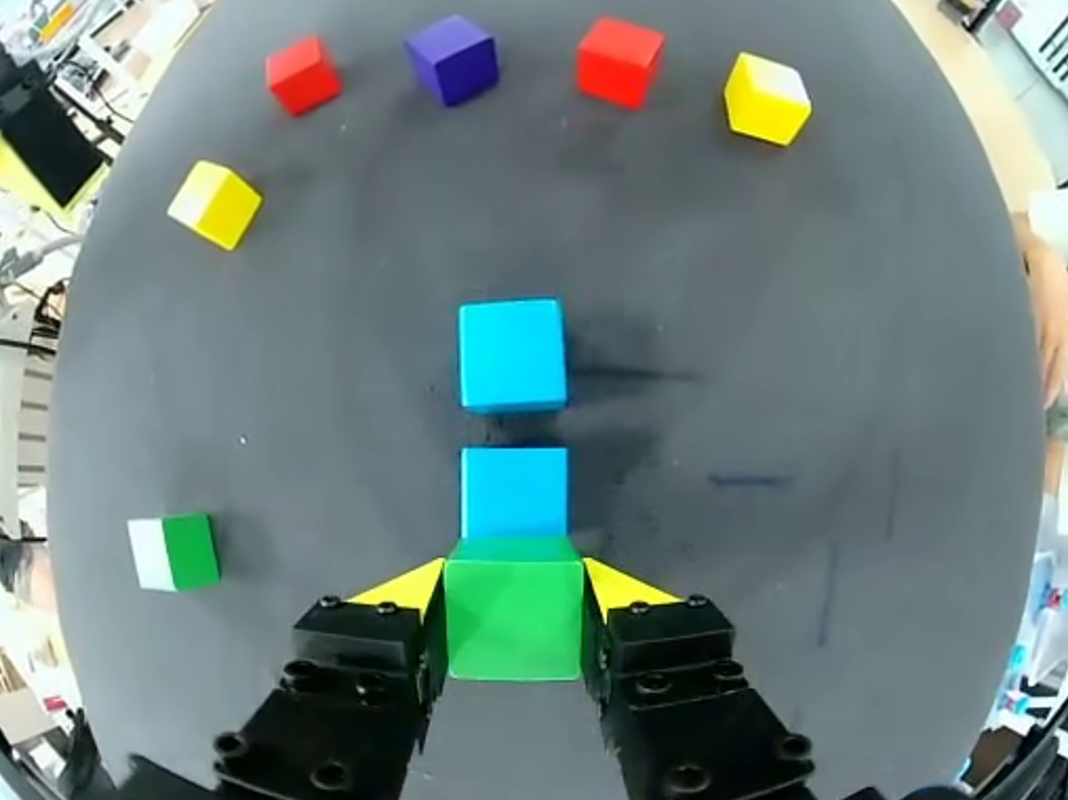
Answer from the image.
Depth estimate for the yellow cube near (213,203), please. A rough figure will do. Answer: ~14 cm.
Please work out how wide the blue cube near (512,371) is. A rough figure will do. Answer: ~3 cm.
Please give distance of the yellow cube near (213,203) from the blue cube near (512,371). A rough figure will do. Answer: ~16 cm.
